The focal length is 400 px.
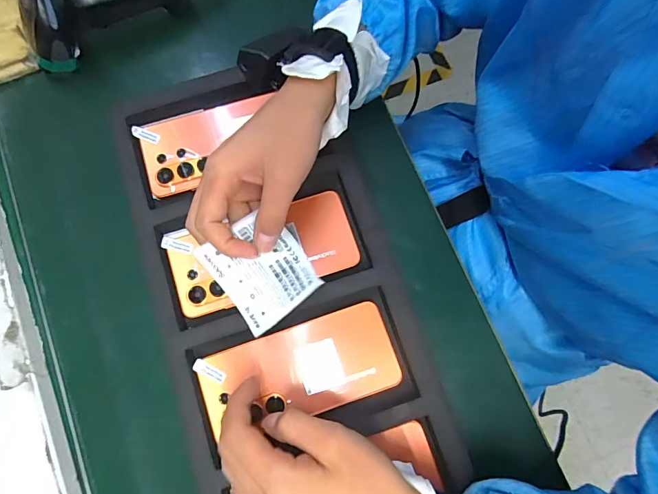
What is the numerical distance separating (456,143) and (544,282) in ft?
0.632

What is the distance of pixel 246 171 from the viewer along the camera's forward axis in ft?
0.946

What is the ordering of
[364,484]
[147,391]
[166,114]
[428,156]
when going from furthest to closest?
[428,156] → [166,114] → [147,391] → [364,484]

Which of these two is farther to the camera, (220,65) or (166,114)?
(220,65)

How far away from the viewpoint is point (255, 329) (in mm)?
299

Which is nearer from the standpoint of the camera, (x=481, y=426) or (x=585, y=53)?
(x=585, y=53)

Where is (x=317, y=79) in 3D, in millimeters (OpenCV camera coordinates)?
(-9, -126, 305)

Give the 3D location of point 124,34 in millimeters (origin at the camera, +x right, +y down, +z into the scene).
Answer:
(-225, -233, 435)

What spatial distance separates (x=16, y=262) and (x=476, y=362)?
452 mm

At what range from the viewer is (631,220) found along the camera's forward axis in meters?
0.245

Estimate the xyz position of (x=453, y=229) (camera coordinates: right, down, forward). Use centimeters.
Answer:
(14.7, -2.1, 48.1)

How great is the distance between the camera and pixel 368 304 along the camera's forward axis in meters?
0.367

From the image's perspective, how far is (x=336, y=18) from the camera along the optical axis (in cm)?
34.9

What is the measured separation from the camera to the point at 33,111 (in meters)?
0.419

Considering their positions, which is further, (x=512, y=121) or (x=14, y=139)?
(x=14, y=139)

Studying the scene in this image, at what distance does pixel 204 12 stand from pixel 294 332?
381 mm

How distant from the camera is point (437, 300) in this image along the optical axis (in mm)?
394

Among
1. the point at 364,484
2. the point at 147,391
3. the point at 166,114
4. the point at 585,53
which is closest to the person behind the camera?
the point at 364,484

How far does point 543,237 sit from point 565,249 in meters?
0.024

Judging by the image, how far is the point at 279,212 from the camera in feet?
0.966

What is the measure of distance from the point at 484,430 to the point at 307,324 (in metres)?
0.187

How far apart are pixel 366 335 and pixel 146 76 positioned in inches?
15.33

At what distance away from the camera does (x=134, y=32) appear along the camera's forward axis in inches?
17.24
